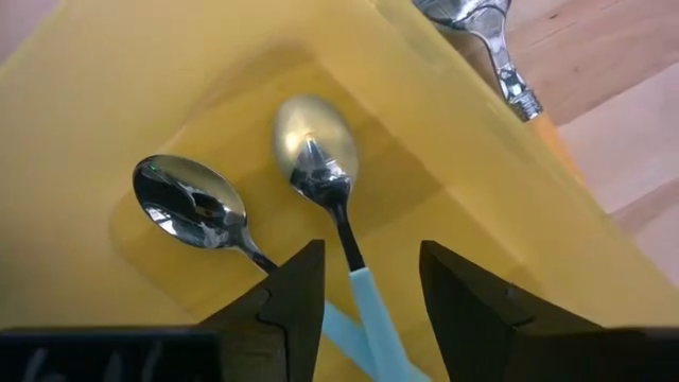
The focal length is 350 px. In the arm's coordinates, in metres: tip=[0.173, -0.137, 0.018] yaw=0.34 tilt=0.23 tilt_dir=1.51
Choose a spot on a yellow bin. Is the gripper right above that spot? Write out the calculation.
Yellow bin: pixel (128, 97)
Spot straight below the gripper: (360, 230)
Offset right in the image ≈ -0.089 m
Offset up in the image ≈ 0.053 m
Image right, in the arm's axes = (cos(yaw), sin(yaw)) = (cos(0.34), sin(0.34)) = (0.943, 0.333)
Image up, in the arm's axes = (-sin(yaw), cos(yaw)) = (-0.333, 0.943)
Move = offset right × image right + offset up × image up = -0.089 × (0.943, 0.333) + 0.053 × (-0.333, 0.943) = (-0.102, 0.020) m
Goal = tip + move = (0.173, -0.137) + (-0.102, 0.020) = (0.071, -0.117) m
Length of the move = √((-0.102)² + 0.020²) = 0.104 m
Lined up (within 0.02 m)? 0.104 ≥ 0.02, so no
